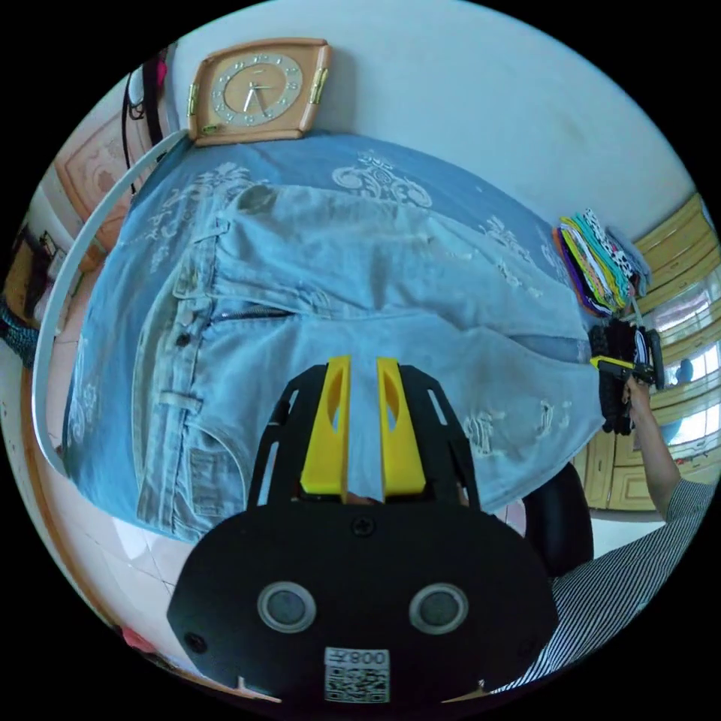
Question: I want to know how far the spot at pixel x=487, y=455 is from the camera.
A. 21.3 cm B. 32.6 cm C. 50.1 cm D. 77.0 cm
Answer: B

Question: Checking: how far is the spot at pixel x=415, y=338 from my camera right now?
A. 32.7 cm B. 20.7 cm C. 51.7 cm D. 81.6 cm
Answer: A

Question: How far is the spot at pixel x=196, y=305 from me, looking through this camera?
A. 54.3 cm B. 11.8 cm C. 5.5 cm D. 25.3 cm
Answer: D

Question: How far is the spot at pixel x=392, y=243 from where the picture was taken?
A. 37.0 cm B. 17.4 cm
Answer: A

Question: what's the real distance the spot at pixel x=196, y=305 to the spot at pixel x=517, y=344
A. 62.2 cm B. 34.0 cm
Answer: A

